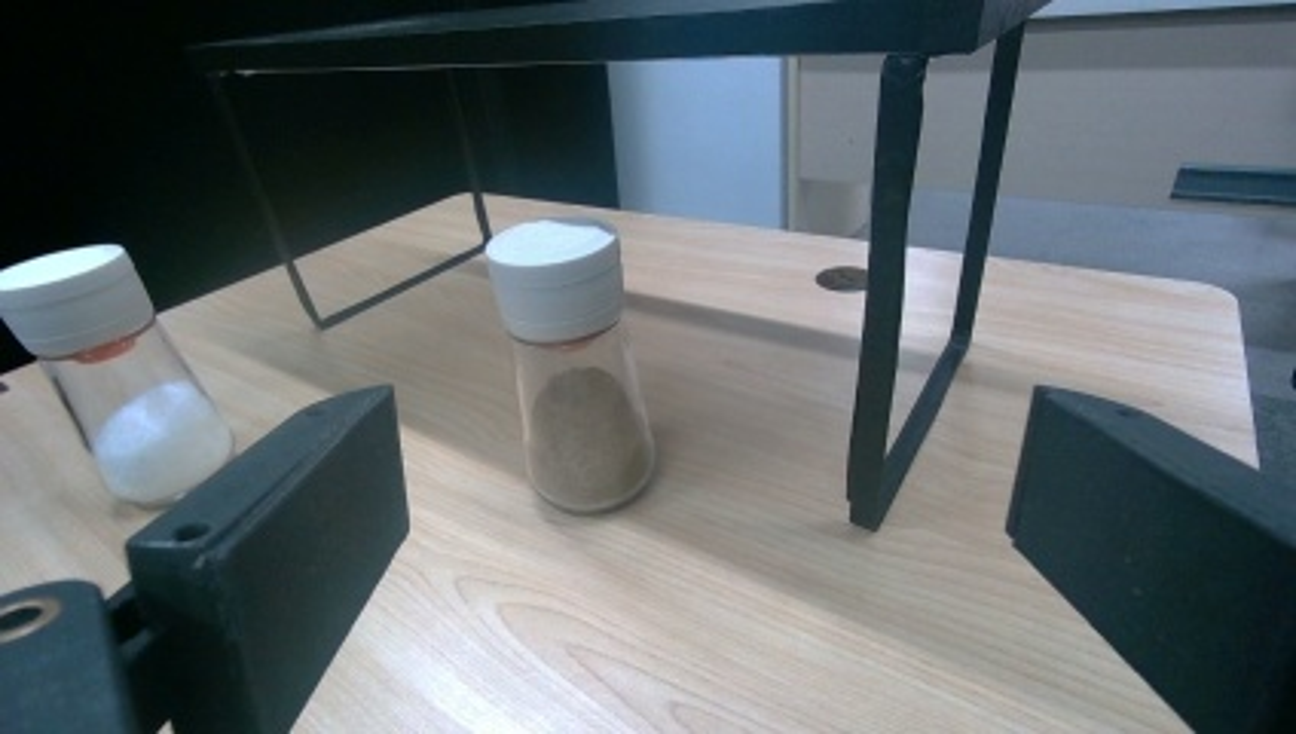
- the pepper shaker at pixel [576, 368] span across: 6.2 centimeters.
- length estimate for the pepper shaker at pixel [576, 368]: 16.7 centimeters.
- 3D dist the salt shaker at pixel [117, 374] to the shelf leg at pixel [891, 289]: 43.5 centimeters.
